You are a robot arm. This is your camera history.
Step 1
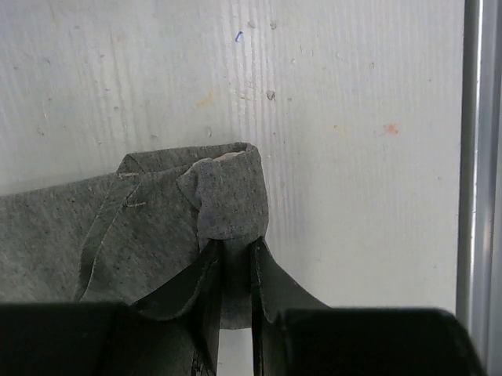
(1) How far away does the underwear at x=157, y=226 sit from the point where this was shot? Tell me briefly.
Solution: The camera is 137mm from the underwear at x=157, y=226.
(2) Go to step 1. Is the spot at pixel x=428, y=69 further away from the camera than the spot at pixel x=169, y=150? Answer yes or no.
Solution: yes
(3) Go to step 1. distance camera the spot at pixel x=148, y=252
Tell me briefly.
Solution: Roughly 139mm.
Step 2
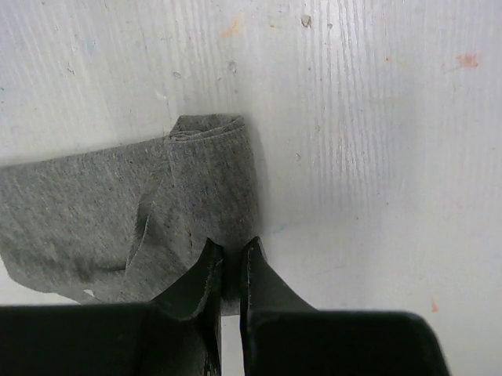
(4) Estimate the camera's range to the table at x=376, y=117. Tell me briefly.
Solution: 133mm from the camera.
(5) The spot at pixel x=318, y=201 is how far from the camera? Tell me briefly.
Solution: Maybe 147mm.
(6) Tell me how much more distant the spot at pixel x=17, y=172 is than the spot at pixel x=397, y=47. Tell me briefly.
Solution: Approximately 20mm.
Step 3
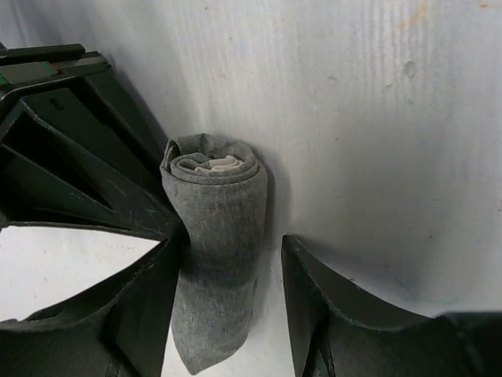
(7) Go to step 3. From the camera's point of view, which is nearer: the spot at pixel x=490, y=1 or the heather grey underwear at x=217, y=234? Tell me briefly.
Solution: Going with the spot at pixel x=490, y=1.
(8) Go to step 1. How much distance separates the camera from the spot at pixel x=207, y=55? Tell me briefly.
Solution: The spot at pixel x=207, y=55 sits about 134mm away.
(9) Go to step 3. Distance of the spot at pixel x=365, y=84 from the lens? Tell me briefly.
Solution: The depth is 113mm.
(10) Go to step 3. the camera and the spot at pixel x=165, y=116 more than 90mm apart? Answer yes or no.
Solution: yes
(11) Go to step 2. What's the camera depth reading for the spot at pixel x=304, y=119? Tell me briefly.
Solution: Close to 133mm.
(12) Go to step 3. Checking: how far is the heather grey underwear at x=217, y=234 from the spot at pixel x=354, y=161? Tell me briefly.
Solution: Roughly 57mm in a straight line.
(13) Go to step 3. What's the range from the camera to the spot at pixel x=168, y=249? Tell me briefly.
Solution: That's 126mm.
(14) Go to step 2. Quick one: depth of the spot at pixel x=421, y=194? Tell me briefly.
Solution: 145mm or so.
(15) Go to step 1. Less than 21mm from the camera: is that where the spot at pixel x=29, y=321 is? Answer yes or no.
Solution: no
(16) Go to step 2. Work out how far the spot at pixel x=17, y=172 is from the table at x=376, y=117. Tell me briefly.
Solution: Best guess: 167mm.
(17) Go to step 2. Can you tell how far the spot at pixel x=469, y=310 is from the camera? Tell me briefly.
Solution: 169mm, roughly.
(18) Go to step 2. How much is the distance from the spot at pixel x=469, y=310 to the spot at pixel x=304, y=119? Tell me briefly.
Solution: ~144mm
